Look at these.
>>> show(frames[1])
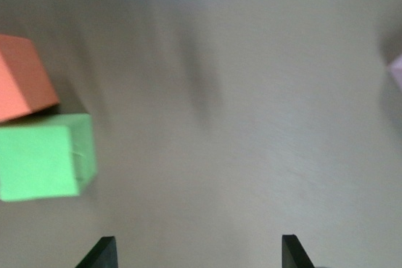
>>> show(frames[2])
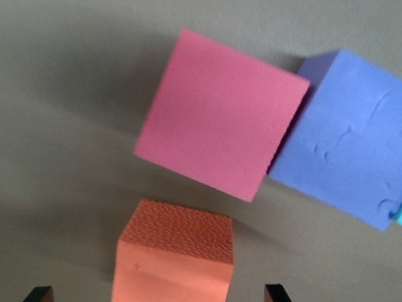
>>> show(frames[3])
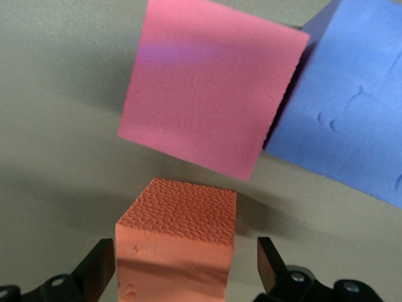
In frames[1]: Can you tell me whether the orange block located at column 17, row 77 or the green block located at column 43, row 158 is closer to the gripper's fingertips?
green block
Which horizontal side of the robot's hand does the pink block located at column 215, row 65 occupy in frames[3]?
right
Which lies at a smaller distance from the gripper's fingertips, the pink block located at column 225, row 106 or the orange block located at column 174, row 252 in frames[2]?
orange block
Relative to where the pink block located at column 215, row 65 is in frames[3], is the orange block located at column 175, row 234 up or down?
down
